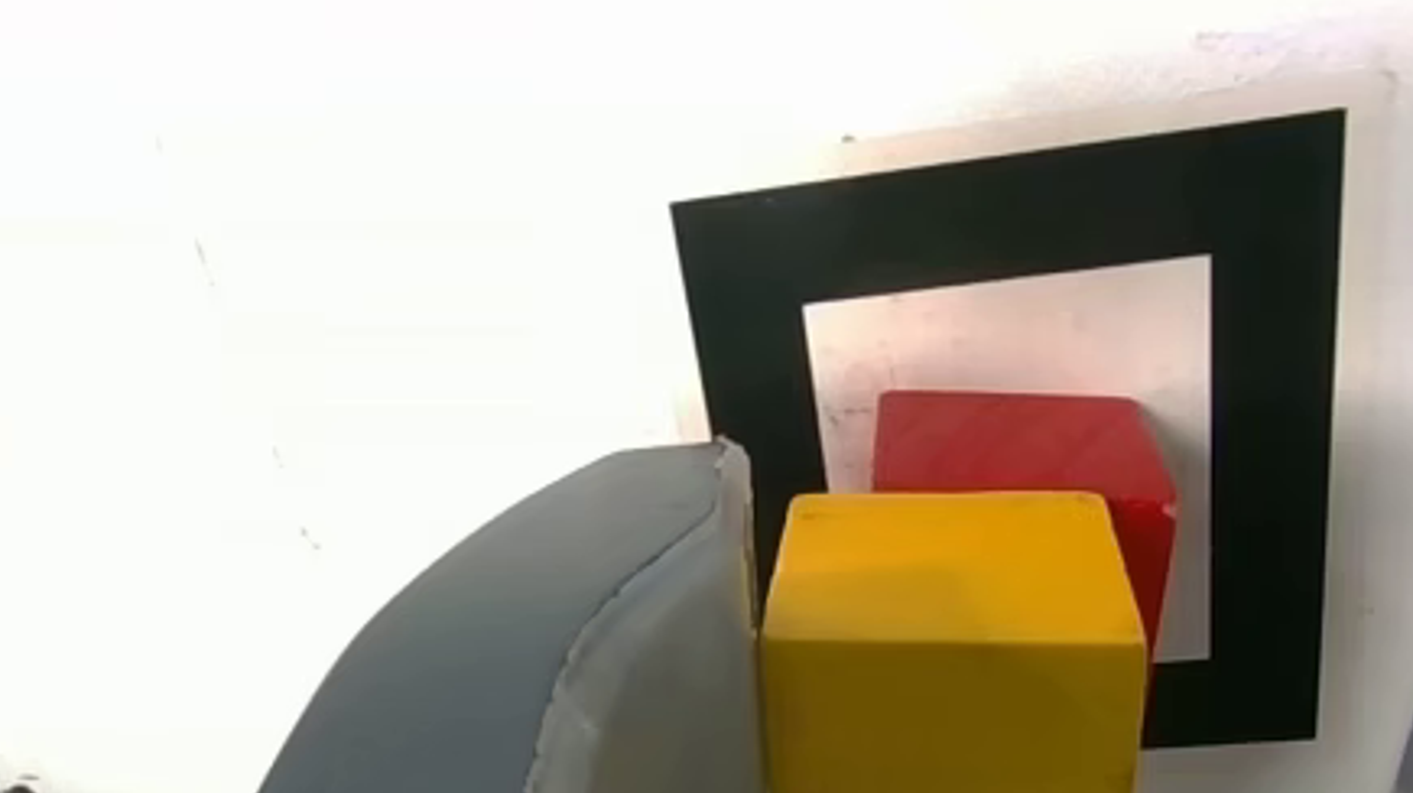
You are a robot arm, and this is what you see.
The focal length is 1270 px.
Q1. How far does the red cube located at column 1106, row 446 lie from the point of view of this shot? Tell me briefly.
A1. The depth of the red cube located at column 1106, row 446 is 0.181 m.

